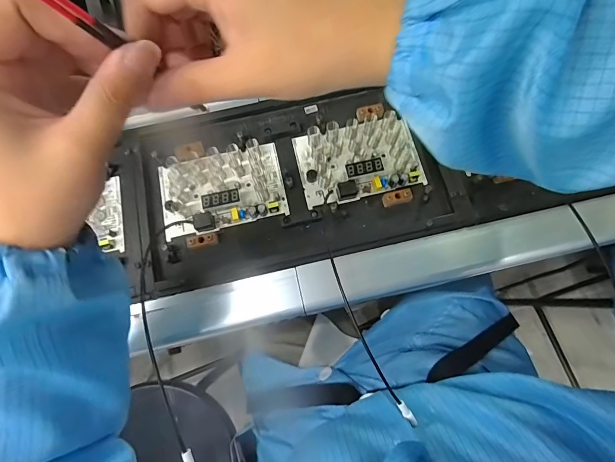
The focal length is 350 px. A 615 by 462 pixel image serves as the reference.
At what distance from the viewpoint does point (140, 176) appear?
0.391 metres

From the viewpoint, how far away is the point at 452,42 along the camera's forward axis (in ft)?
0.443

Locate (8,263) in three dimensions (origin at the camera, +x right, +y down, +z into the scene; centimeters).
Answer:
(-13.3, 1.5, 15.5)

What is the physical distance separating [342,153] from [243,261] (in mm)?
166

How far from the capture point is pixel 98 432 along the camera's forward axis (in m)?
0.232

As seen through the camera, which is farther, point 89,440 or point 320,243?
point 320,243

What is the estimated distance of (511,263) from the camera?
364mm

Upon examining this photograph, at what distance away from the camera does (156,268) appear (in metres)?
0.363

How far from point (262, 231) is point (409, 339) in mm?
273

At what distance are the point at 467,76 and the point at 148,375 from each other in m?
1.165

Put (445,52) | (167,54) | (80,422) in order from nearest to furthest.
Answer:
(445,52) → (167,54) → (80,422)

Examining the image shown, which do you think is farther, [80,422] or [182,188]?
[182,188]

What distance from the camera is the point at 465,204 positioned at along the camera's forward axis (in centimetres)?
36.9

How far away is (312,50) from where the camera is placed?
6.13 inches

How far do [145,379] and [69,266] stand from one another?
1023mm

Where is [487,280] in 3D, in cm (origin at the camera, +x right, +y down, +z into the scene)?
(30.3, 8.3, 58.2)

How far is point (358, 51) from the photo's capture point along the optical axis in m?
0.154

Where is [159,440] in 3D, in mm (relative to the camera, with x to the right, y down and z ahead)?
(-264, 374, 623)

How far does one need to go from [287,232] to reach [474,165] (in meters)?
0.224

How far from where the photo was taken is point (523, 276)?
1.157m

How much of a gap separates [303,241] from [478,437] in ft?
0.750

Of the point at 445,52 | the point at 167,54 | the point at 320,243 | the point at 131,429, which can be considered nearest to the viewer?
the point at 445,52
